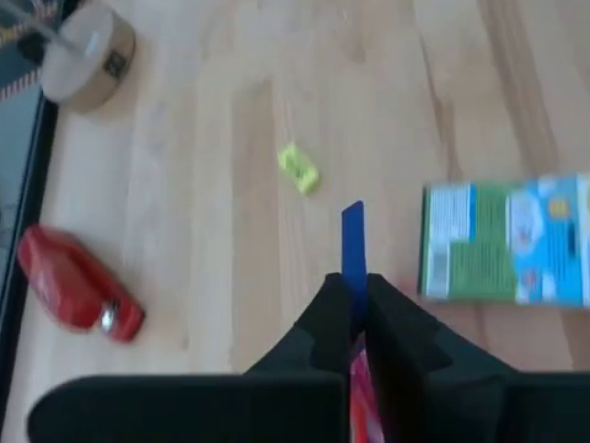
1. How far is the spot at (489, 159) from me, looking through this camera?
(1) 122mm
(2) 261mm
2
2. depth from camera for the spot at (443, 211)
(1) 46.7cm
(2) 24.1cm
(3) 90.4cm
2
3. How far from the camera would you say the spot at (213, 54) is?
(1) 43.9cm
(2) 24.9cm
1
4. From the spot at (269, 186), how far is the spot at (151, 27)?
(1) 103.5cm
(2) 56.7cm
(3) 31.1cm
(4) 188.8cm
3
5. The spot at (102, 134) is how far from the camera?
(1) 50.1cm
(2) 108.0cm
1
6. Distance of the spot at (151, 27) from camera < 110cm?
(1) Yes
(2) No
1
